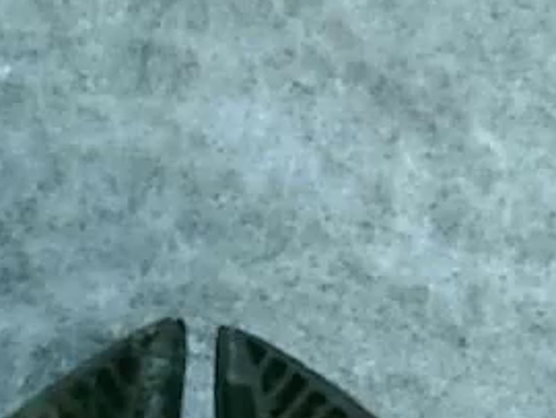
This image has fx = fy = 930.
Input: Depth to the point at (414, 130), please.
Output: 13.9 cm
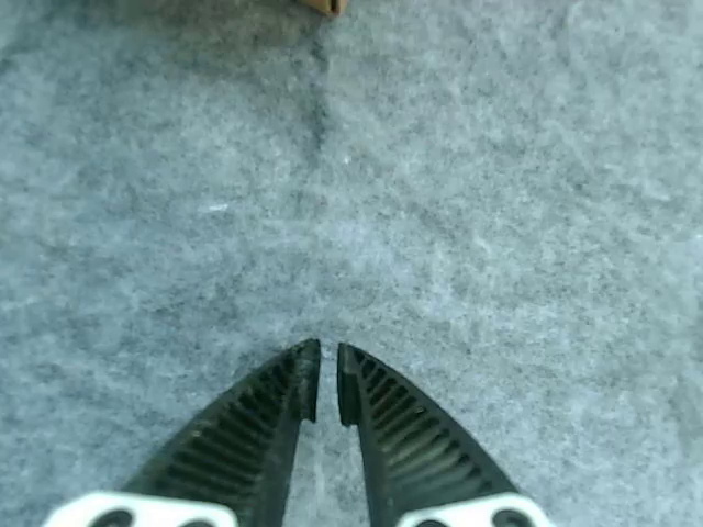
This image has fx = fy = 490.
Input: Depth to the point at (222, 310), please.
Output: 13.1 cm
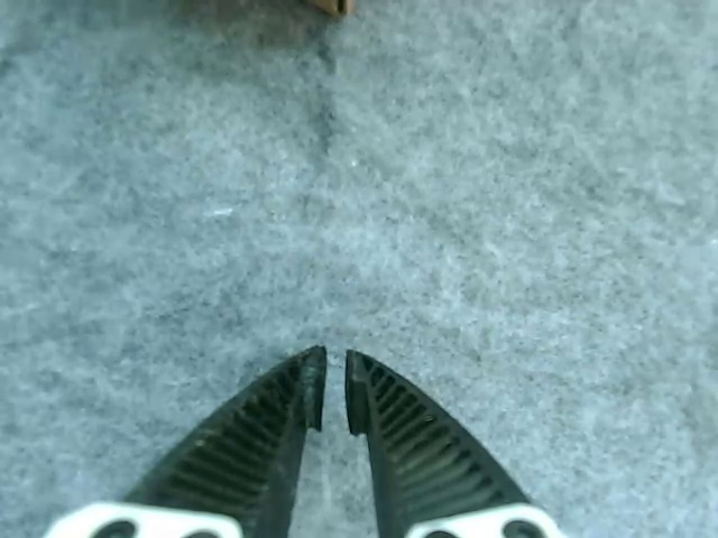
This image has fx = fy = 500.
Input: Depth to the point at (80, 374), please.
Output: 12.6 cm
